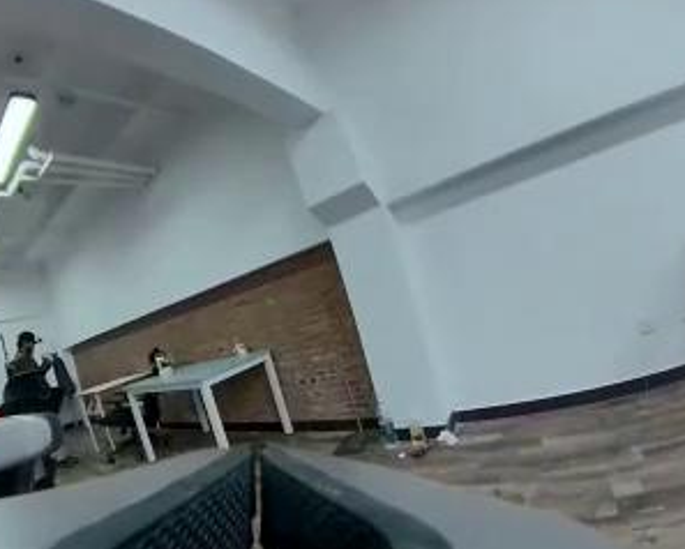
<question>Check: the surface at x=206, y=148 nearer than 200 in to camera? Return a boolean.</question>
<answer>True</answer>
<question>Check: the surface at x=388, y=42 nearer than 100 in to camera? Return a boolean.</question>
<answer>True</answer>
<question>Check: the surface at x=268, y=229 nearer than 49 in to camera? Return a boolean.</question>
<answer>False</answer>
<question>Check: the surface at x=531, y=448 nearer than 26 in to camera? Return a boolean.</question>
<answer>False</answer>
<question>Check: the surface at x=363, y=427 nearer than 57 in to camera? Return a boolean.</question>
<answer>False</answer>
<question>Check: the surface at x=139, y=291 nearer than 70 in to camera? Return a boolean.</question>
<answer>False</answer>
